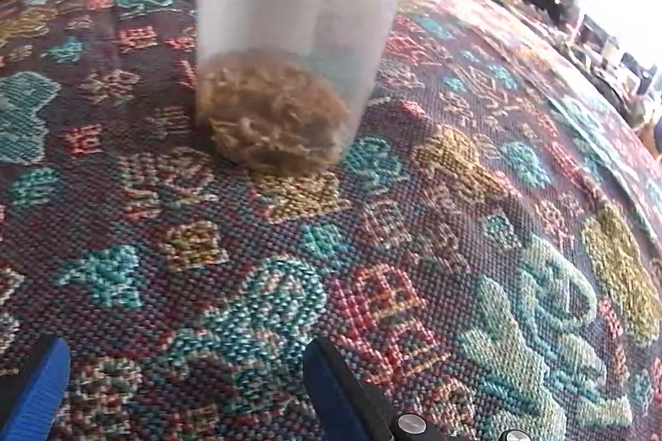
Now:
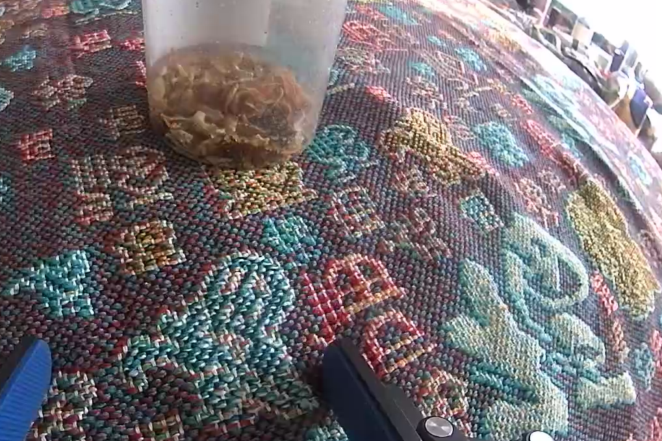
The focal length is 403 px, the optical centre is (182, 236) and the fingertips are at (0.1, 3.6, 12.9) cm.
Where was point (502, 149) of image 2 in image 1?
[526, 170]
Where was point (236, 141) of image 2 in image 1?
[279, 149]
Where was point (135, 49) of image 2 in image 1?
[180, 49]
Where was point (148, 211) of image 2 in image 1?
[194, 211]
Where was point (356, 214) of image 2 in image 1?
[386, 226]
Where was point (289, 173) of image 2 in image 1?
[326, 182]
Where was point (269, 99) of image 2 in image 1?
[311, 110]
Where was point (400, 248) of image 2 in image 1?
[424, 261]
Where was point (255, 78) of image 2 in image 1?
[298, 88]
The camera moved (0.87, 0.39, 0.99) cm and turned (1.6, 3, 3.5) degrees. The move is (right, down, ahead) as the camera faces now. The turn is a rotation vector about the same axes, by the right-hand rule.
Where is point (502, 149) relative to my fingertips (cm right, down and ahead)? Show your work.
Same point in image 1: (526, 170)
Lens distortion: too large to triangulate
Depth by eye ≈ 18.5 cm
Right of the camera ≈ 19.8 cm
Down from the camera ≈ -5.4 cm
Offset = (right, down, depth) - fingertips = (19.8, -5.4, 18.5) - (0.1, 3.6, 12.9) = (19.7, -9.0, 5.6) cm
Would closing now pinch that exact spot? no
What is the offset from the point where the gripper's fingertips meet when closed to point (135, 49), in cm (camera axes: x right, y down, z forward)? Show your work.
Same point in image 1: (180, 49)
Lens distortion: too large to triangulate
Depth by eye ≈ 23.6 cm
Right of the camera ≈ -3.0 cm
Down from the camera ≈ -11.9 cm
Offset = (right, down, depth) - fingertips = (-3.0, -11.9, 23.6) - (0.1, 3.6, 12.9) = (-3.1, -15.5, 10.7) cm
Would closing now pinch that exact spot? no
